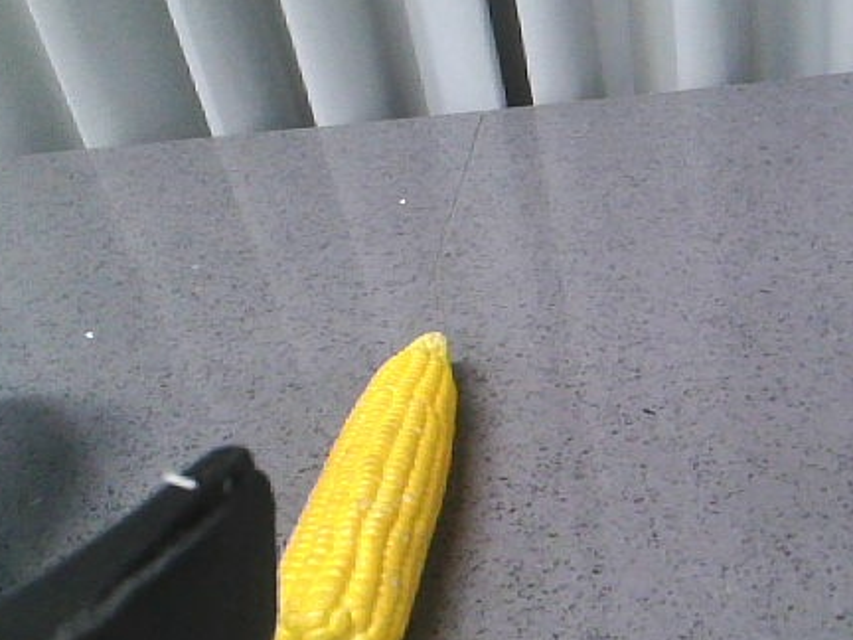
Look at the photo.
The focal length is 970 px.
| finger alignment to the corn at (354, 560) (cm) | left: 7.4 / down: 14.1 |
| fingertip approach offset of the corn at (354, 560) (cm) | 16.8 |
